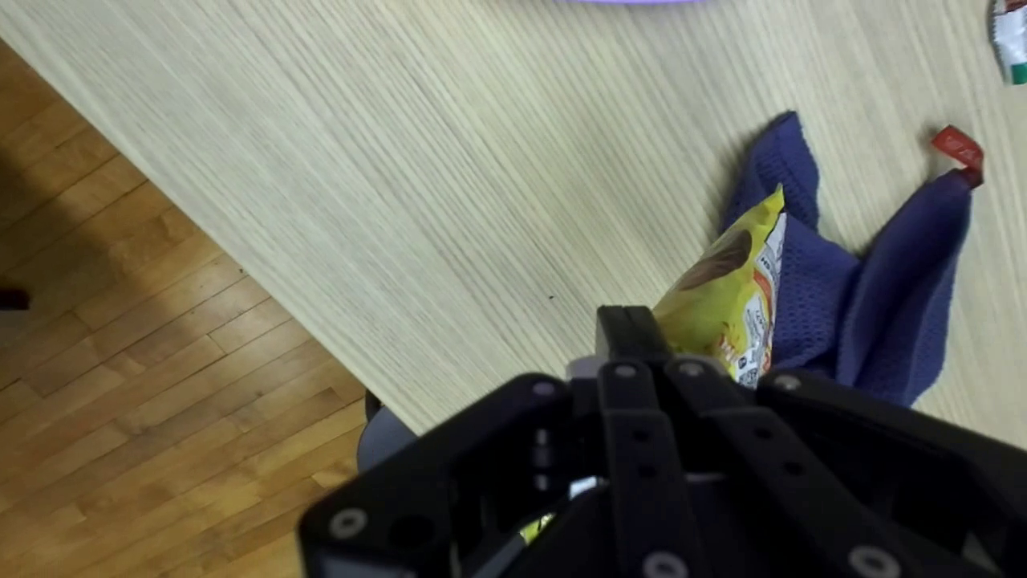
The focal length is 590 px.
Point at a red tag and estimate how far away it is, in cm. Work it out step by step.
Pixel: (960, 151)
Edge pixels: (941, 130), (982, 174)
Size in pixels = √((982 − 941)² + (174 − 130)²) = 60 px
Real size ≈ 3.3 cm
Distance = focal length × real size ÷ size in pixels = 590 × 3.3 ÷ 60 = 32.5 cm
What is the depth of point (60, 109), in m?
0.964
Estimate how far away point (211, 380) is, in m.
1.211
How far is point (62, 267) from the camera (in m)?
1.088
